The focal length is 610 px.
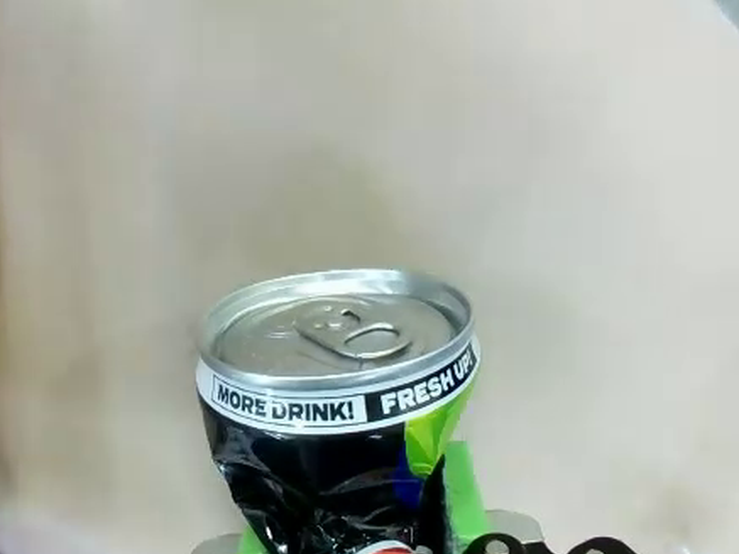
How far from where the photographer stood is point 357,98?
0.529ft

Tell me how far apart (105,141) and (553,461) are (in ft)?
0.61

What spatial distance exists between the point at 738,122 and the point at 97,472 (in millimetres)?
251

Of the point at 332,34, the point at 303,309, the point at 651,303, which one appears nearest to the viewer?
the point at 303,309

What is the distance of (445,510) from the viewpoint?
0.12m

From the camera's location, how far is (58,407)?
0.18m

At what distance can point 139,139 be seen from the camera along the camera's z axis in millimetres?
154

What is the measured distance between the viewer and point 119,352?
17.3cm

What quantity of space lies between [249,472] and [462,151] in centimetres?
10.6

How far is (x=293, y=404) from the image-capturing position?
109 mm

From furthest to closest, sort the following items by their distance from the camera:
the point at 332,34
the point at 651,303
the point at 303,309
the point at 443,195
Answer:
the point at 651,303
the point at 443,195
the point at 332,34
the point at 303,309

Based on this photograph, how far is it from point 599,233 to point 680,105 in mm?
52

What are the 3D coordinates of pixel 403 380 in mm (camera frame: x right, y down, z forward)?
(6, 19, 112)

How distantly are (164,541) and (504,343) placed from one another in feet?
0.46

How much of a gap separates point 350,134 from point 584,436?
13.9 cm

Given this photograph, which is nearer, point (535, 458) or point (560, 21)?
point (560, 21)

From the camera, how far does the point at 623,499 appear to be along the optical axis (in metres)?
0.23

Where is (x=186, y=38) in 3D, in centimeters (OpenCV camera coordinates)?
(-4.7, -6.3, 14.8)

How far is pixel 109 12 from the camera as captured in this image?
14.1cm

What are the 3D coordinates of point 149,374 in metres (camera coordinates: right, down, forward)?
(-0.067, 0.029, 0.177)

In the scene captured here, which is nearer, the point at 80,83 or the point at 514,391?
the point at 80,83

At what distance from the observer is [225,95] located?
0.509ft

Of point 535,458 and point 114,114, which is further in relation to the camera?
point 535,458
